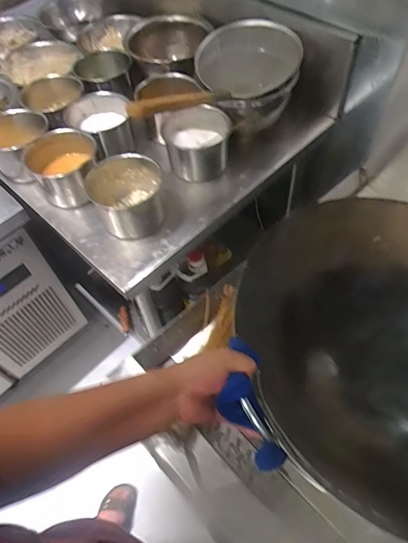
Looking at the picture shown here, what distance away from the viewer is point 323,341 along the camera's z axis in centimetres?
72.7

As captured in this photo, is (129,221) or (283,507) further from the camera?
(129,221)

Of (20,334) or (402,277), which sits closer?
(402,277)

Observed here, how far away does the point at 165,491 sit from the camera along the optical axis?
4.419 ft

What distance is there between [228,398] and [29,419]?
20.4 cm

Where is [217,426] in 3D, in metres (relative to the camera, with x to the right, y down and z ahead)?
(0.025, 0.284, 0.730)

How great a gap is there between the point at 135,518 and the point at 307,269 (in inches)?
43.26

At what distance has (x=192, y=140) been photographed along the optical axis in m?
1.044

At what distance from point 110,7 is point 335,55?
1.030 metres

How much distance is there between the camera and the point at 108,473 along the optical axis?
4.377 ft

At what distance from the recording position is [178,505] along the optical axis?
1337 mm

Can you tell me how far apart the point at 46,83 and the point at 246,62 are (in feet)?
2.054

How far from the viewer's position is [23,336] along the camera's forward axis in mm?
1346

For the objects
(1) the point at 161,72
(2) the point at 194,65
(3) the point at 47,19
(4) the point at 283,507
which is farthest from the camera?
(3) the point at 47,19

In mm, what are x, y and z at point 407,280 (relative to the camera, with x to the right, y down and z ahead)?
(361, 17, 711)

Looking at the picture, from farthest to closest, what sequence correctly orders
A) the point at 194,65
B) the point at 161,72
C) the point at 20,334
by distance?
the point at 20,334, the point at 161,72, the point at 194,65

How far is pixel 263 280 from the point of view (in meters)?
0.687

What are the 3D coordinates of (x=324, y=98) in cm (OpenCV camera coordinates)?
(38.6, -55.7, 128.3)

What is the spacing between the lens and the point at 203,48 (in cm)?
113.5

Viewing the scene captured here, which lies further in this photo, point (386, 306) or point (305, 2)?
point (305, 2)

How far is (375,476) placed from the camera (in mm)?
532

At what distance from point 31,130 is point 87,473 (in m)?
1.097

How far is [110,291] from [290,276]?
3.758 ft
